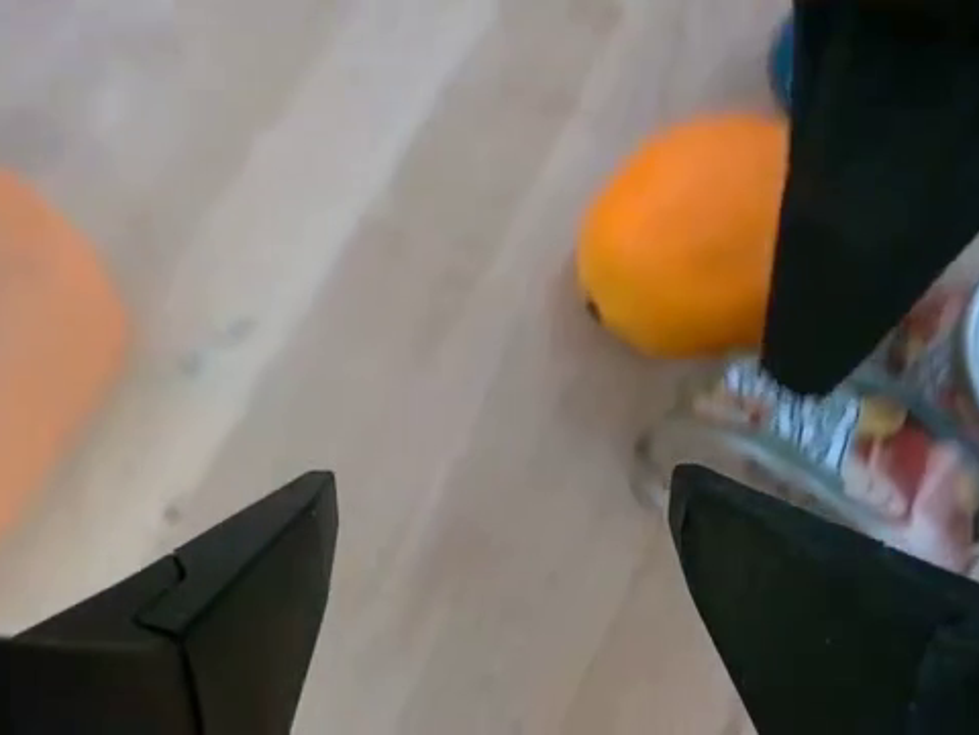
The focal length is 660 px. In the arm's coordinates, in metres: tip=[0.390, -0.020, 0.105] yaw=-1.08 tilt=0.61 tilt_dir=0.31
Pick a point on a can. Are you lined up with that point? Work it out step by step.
Can: pixel (843, 442)
Going straight down, the gripper lands at: (431, 517)
Gap right in the image ≈ 0.084 m
Gap up in the image ≈ 0.012 m
Image right, in the arm's axes = (cos(yaw), sin(yaw)) = (cos(-1.08), sin(-1.08)) = (0.471, -0.882)
Image up, in the arm's axes = (-sin(yaw), cos(yaw)) = (0.882, 0.471)
Move = gap right × image right + gap up × image up = 0.084 × (0.471, -0.882) + 0.012 × (0.882, 0.471) = (0.050, -0.068) m
New position = tip + move = (0.390, -0.020) + (0.050, -0.068) = (0.440, -0.088) m
Length of the move = √(0.050² + (-0.068)²) = 0.084 m
Lined up (within 0.02 m)? 0.084 ≥ 0.02, so no
